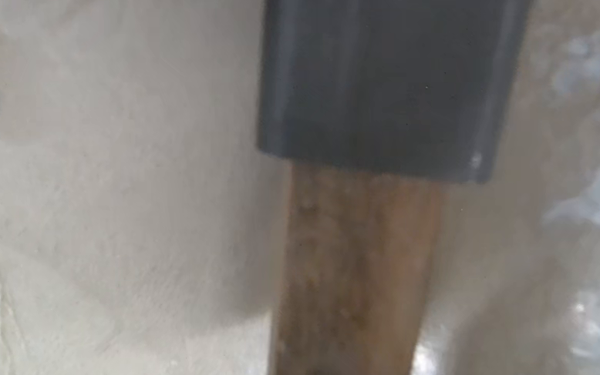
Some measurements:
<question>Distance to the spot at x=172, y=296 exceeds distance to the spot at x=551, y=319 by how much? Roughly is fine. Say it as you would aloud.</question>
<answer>Twenty-two millimetres.</answer>
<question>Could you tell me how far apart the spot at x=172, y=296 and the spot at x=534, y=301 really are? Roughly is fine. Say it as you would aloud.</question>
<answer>Seventy-seven millimetres.</answer>
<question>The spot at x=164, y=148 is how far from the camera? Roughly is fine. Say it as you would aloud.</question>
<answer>One hundred eight millimetres.</answer>
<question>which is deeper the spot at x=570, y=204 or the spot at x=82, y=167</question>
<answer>The spot at x=82, y=167.</answer>
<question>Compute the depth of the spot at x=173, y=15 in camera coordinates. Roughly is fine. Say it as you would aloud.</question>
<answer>One hundred millimetres.</answer>
